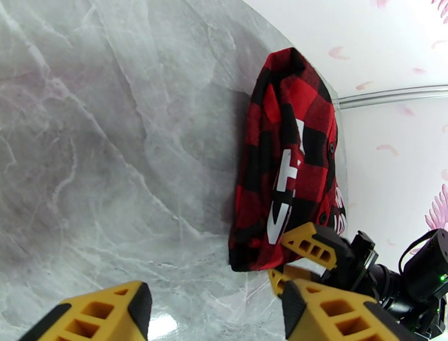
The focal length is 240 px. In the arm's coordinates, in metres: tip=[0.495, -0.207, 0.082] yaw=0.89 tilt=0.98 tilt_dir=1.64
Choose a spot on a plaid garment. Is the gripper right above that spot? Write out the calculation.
Plaid garment: at (287, 188)
Where the gripper would land: (139, 260)
Offset right in the image ≈ 0.106 m
Offset up in the image ≈ 0.050 m
Image right, in the arm's axes = (cos(yaw), sin(yaw)) = (cos(0.89), sin(0.89)) = (0.629, 0.777)
Image up, in the arm's axes = (-sin(yaw), cos(yaw)) = (-0.777, 0.629)
Move = offset right × image right + offset up × image up = 0.106 × (0.629, 0.777) + 0.050 × (-0.777, 0.629) = (0.028, 0.114) m
Goal = tip + move = (0.495, -0.207) + (0.028, 0.114) = (0.523, -0.093) m
Length of the move = √(0.028² + 0.114²) = 0.117 m
Lined up (within 0.02 m)? 0.117 ≥ 0.02, so no
